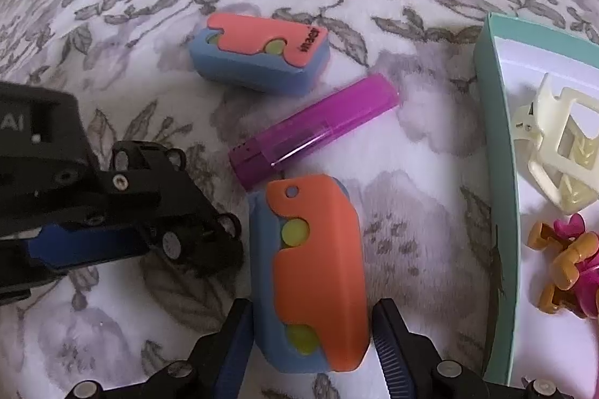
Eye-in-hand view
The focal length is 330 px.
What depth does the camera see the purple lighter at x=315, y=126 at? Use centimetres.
About 14 centimetres
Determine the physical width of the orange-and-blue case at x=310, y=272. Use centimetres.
About 4 centimetres
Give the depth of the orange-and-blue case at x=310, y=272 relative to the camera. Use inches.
About 4 inches
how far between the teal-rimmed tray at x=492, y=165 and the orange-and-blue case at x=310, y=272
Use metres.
About 0.09 metres
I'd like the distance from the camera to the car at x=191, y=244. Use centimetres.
About 11 centimetres
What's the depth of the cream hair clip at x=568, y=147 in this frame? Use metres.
About 0.13 metres
